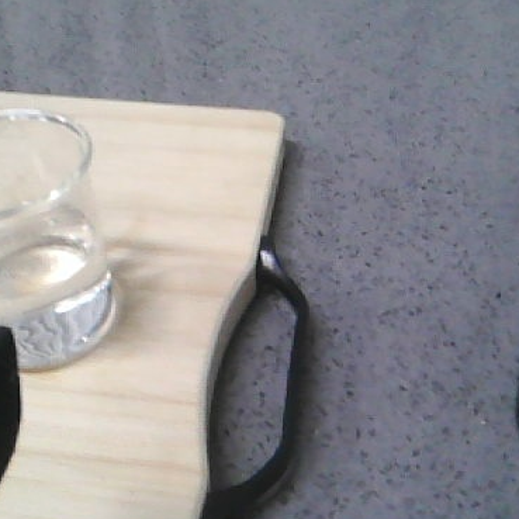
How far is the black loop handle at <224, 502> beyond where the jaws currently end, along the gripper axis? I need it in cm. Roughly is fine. 4 cm.
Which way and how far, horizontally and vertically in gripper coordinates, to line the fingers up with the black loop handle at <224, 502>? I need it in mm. Go 14 mm left and 67 mm down.
